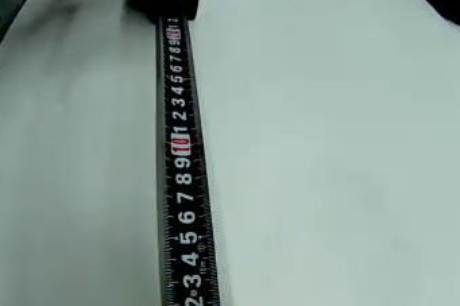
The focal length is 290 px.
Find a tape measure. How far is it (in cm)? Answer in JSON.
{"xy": [188, 258], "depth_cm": 11.9}
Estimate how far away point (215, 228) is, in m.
0.145
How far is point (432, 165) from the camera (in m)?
0.154
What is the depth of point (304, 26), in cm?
20.2
